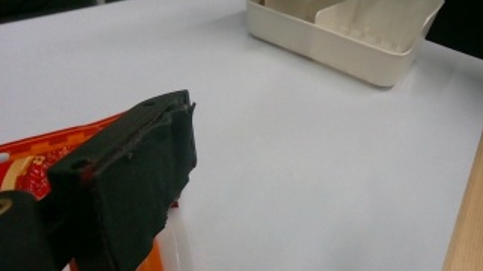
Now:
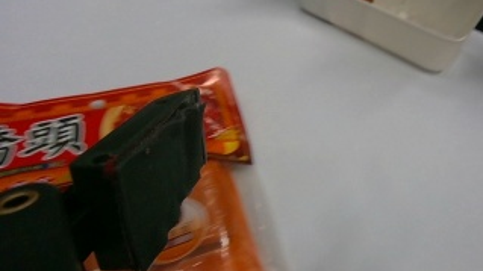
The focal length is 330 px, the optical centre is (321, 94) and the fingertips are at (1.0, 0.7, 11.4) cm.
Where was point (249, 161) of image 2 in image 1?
[175, 203]
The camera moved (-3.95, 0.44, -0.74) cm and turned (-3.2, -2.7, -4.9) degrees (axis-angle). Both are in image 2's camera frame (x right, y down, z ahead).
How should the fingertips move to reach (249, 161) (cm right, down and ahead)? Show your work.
Match in image 1: (175, 203)
Lens distortion: small
Without the rotation = (175, 203) rotated by (3.2, 2.7, 4.9) degrees = (188, 169)
Parallax in x = 188 - 249 = -61 px
Pixels from centre = 188 - 321 = -133 px
Depth = (focal length · move right - pixels from centre · move ahead) / parallax = (330 · (-3.95) - (-133) · (-0.74)) / (-61) = (-1303.5 - 98.42) / (-61) = -1401.92 / (-61) = 23.0 cm
Right of the camera = (x - centre x) · depth / focal length = (249 - 321) · 23.0 / 330 = -5.0 cm
Down from the camera = (y - centre y) · depth / focal length = (161 - 94) · 23.0 / 330 = 4.7 cm
Offset = (right, down, depth) - fingertips = (-5.0, 4.7, 23.0) - (1.0, 0.7, 11.4) = (-6.0, 4.0, 11.6) cm
Between the fingers? no
